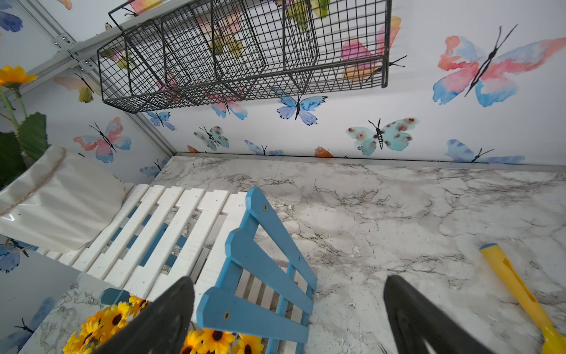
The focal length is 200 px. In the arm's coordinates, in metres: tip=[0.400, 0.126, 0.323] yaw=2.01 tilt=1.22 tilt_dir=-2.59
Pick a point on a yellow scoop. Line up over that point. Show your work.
Yellow scoop: pixel (488, 252)
Where the gripper would land: (340, 345)
Error right in the image ≈ 0.247 m
Error up in the image ≈ 0.102 m
Image right, in the arm's axes = (cos(yaw), sin(yaw)) = (cos(2.01), sin(2.01)) = (-0.425, 0.905)
Image up, in the arm's axes = (-sin(yaw), cos(yaw)) = (-0.905, -0.425)
Move = error right × image right + error up × image up = 0.247 × (-0.425, 0.905) + 0.102 × (-0.905, -0.425) = (-0.197, 0.180) m
Goal = tip + move = (0.400, 0.126) + (-0.197, 0.180) = (0.203, 0.306) m
Length of the move = √((-0.197)² + 0.180²) = 0.267 m
Lined up to begin with (within 0.02 m)? 0.267 ≥ 0.02, so no
